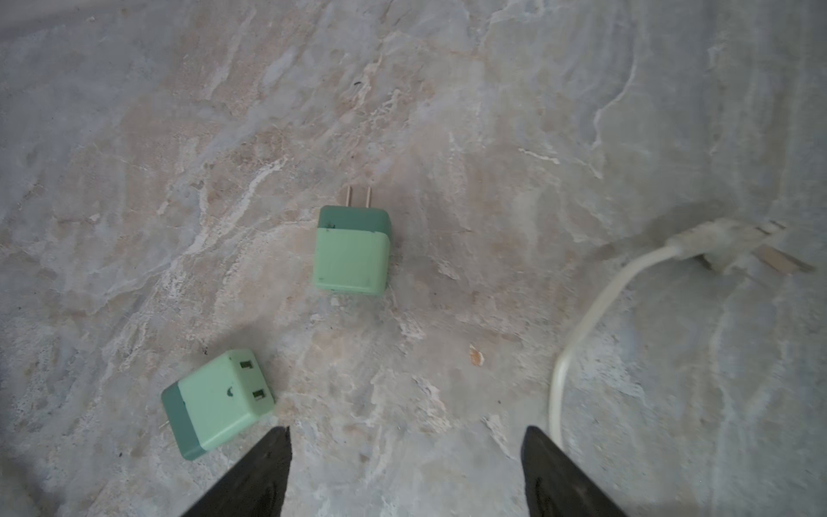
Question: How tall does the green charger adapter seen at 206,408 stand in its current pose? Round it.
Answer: It's 3 centimetres tall.

